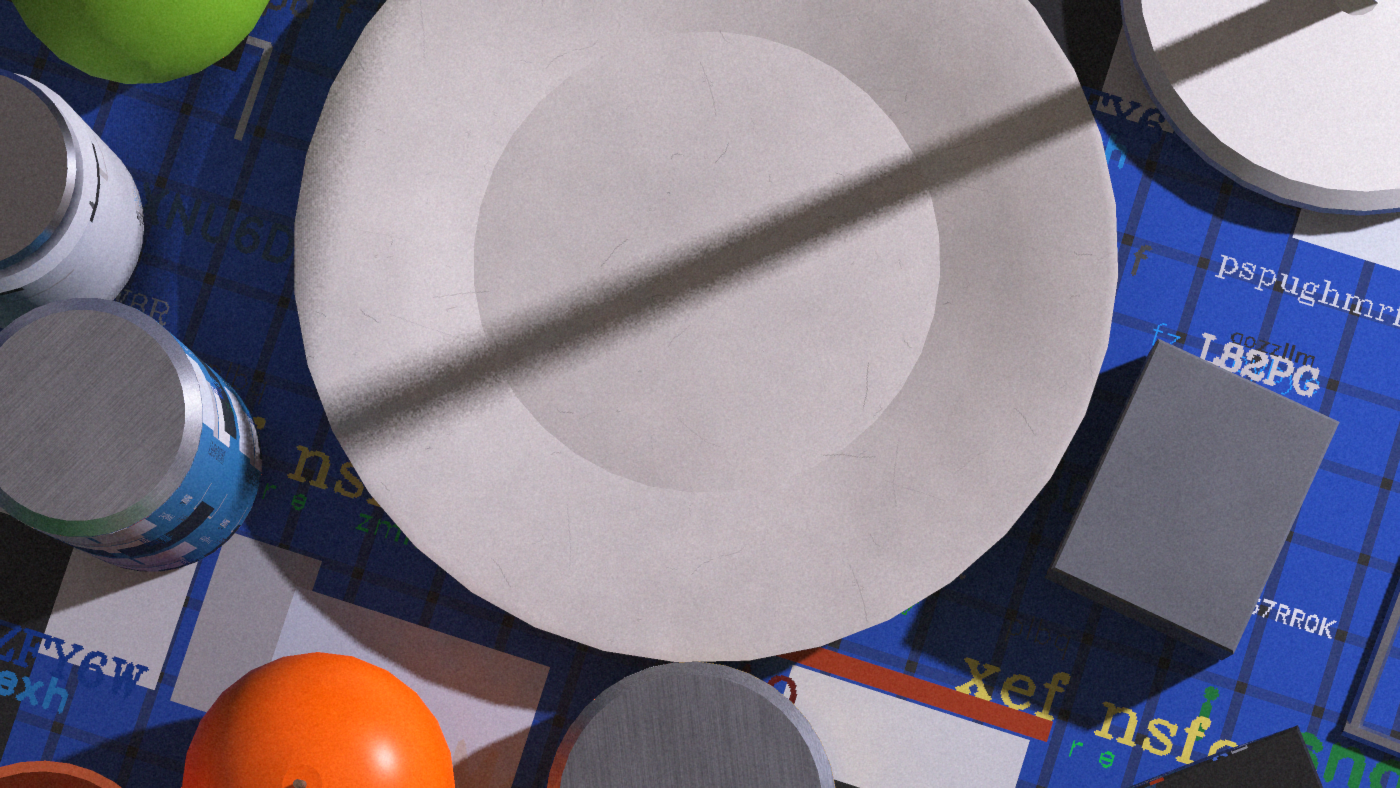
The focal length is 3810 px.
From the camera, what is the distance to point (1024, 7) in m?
1.144

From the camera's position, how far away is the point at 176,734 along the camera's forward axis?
1.147 m

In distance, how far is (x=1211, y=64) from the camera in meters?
1.146

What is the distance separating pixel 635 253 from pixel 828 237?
5.9 cm

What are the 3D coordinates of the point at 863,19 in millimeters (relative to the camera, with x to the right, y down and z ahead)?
(50, -114, 1159)

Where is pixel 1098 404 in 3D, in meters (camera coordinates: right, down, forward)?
(0.120, 0.003, 1.151)

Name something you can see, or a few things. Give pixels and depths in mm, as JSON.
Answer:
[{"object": "can", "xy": [121, 437], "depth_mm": 1035}, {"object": "box", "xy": [1192, 500], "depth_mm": 1113}]

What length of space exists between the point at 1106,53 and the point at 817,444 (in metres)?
0.150

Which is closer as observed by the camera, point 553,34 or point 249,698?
point 249,698

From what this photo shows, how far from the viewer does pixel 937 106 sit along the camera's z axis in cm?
115.6

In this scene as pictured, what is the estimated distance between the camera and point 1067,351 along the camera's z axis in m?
1.134

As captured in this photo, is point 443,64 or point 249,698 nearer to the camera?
point 249,698

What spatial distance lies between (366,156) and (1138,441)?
247 millimetres

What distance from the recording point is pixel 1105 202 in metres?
1.136

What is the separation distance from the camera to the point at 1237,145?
114.2 cm

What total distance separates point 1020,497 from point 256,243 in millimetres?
246

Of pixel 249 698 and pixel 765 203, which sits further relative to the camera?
pixel 765 203

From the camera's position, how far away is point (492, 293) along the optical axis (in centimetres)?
115.7
